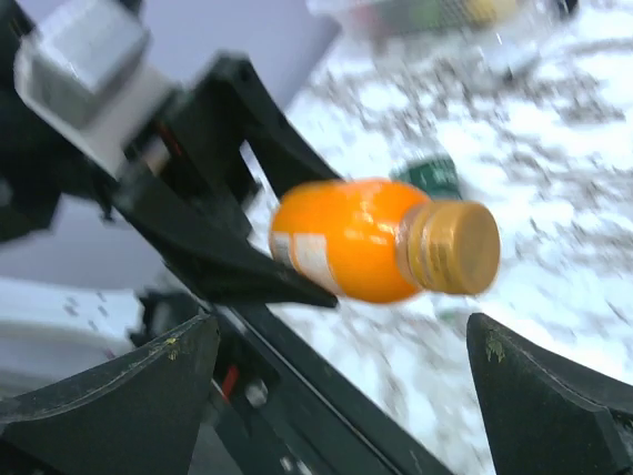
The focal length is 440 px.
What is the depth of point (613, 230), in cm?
39.1
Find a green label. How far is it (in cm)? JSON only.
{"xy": [435, 177], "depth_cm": 46.7}
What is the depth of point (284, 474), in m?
0.474
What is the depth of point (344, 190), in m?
0.216
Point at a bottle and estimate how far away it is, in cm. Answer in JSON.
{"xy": [371, 239], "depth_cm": 19.0}
